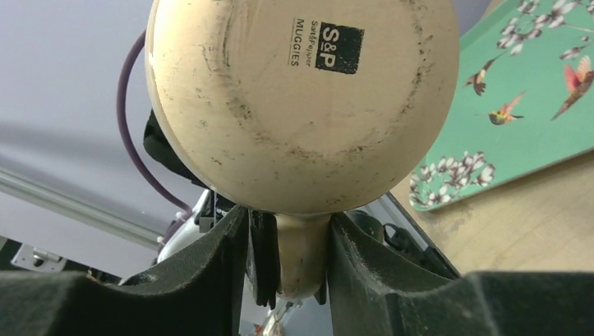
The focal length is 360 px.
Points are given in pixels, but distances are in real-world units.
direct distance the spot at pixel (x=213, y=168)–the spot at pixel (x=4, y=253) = 46 inches
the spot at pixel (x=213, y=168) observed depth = 4 inches
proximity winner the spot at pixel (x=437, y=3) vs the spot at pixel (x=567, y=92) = the spot at pixel (x=437, y=3)
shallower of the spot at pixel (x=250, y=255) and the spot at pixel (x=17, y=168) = the spot at pixel (x=250, y=255)
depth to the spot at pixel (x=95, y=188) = 27 inches
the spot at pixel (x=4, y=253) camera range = 37 inches
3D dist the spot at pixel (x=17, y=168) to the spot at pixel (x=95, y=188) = 6 inches
